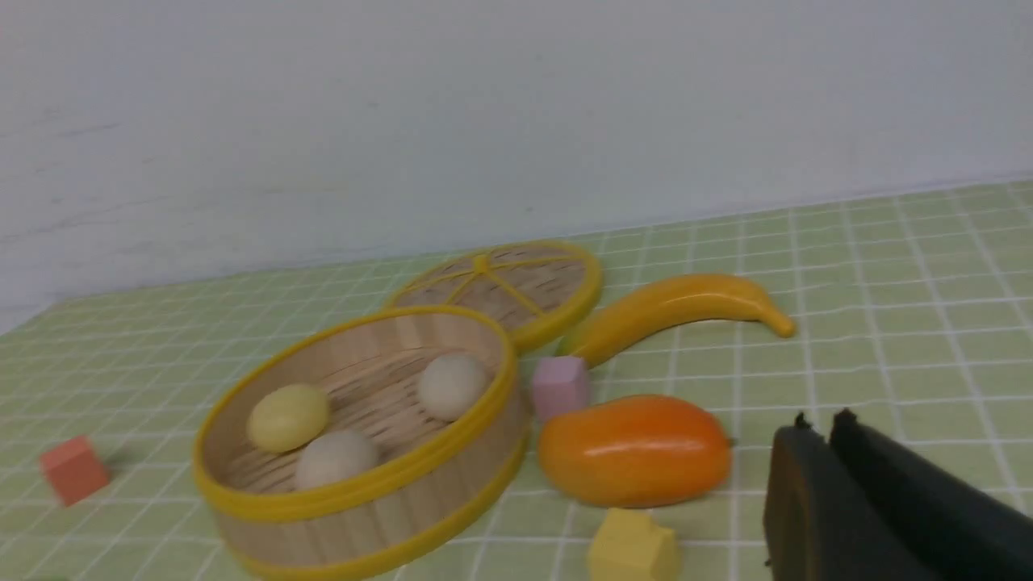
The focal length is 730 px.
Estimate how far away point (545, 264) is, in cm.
72.3
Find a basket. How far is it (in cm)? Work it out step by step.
Location: (345, 529)
Edge pixels: (215, 521), (516, 370)
Span in the image = √((516 − 215)² + (521 − 370)²) = 337 px
True span ≈ 20.9 cm
Distance from the camera = focal length × true span ÷ span in the image = 730 × 20.9 ÷ 337 = 45.3 cm
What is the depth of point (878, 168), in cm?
72.4
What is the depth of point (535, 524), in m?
0.452
